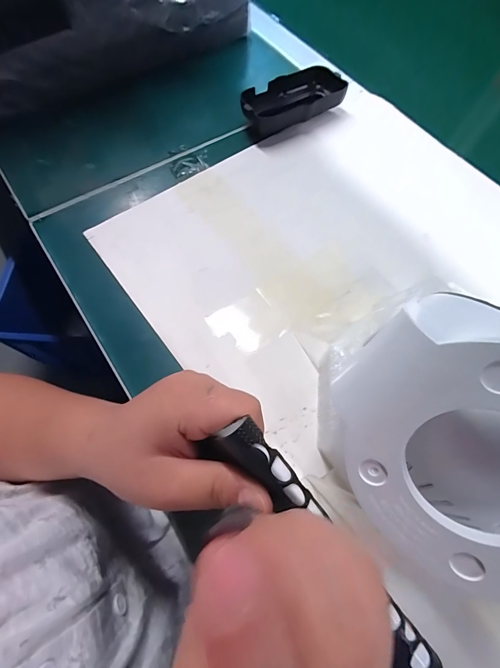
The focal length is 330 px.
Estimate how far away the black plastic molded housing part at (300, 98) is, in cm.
34.6
